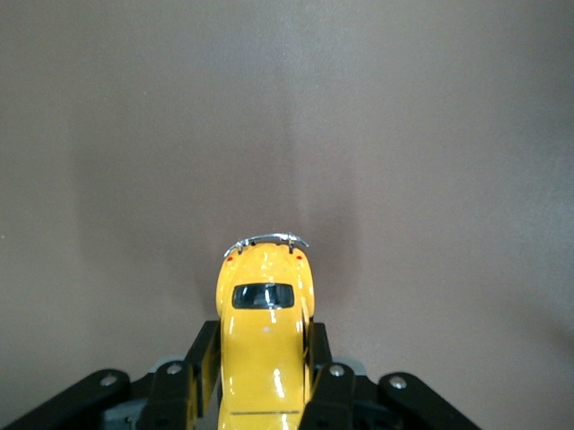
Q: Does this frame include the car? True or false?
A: true
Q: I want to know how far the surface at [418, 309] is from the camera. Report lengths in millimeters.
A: around 177 millimetres
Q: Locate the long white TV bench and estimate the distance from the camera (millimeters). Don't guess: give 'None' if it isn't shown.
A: None
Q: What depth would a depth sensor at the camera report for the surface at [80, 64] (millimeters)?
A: around 171 millimetres
